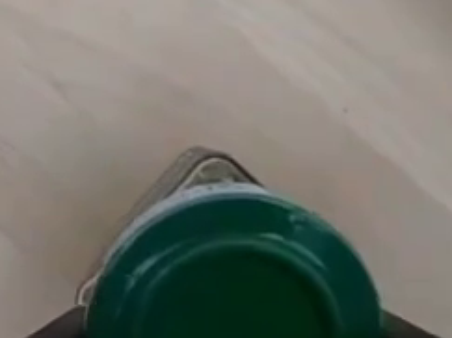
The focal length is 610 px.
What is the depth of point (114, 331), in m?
0.087
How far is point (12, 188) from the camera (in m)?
0.192
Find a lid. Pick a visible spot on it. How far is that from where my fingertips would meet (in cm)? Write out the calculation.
Where the fingertips would meet: at (224, 329), depth ≈ 10.9 cm
Lid: at (231, 318), depth ≈ 8.6 cm
Forward = object depth − fingertip depth = 8.6 − 10.9 = -2.3 cm
Right of the fingertips ≈ -0.1 cm
Down from the fingertips ≈ -0.5 cm
Distance = √(forward² + right² + down²) = √((-2.3)² + (-0.1)² + (-0.5)²) = 2.4 cm
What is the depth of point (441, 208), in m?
0.192
